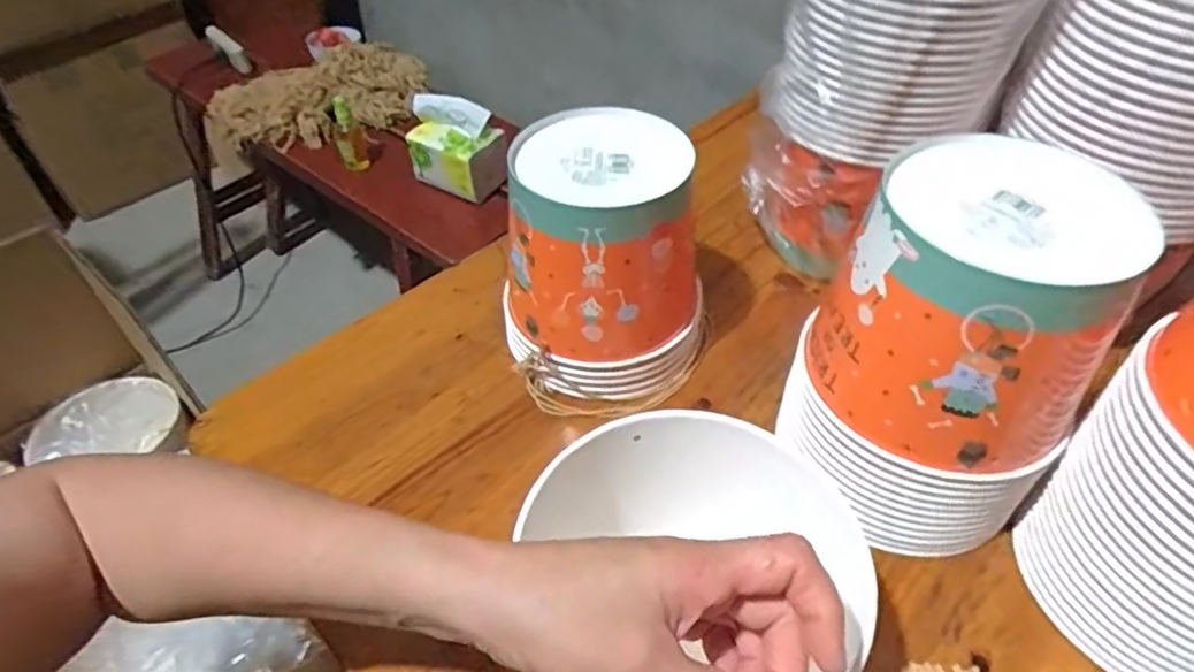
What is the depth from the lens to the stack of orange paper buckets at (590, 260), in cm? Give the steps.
Opposite edges: (590, 107), (610, 416)
True size parallel to the image plane ≈ 24.3 cm
Size in pixels = √((610 - 590)² + (416 - 107)²) = 310 px
Focal length ≈ 700 px
Depth = focal length × true size / size in pixels = 700 × 24.3 / 310 = 54.9 cm
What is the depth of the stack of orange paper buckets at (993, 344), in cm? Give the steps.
Opposite edges: (1071, 153), (872, 546)
True size parallel to the image plane ≈ 27.4 cm
Size in pixels = √((1071 - 872)² + (546 - 153)²) = 441 px
Depth = focal length × true size / size in pixels = 700 × 27.4 / 441 = 43.5 cm
